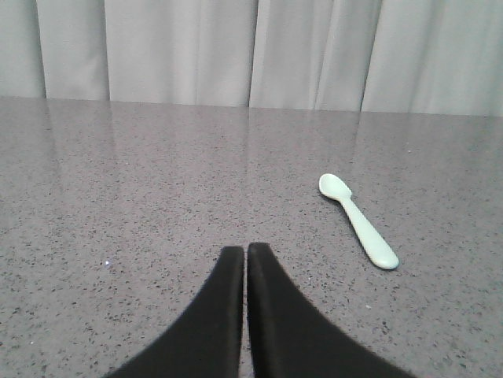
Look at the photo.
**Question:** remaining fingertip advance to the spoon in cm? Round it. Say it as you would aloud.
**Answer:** Twenty-eight centimetres.

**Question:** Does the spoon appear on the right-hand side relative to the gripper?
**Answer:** Yes.

